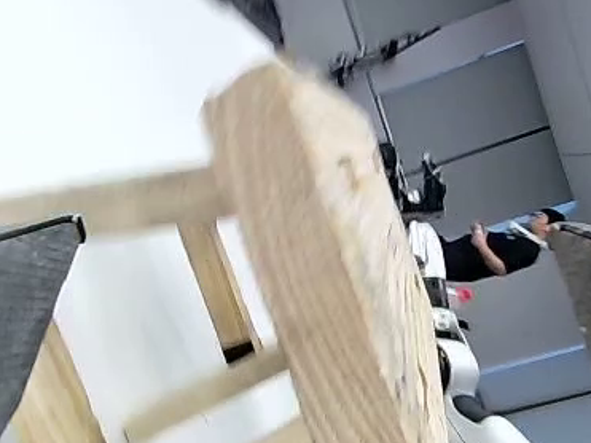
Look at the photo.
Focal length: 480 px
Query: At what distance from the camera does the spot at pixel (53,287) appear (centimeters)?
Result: 9.3
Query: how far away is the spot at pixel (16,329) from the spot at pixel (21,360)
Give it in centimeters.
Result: 0.6
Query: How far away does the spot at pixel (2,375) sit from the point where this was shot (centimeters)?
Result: 7.6
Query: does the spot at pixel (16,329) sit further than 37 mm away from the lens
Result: yep
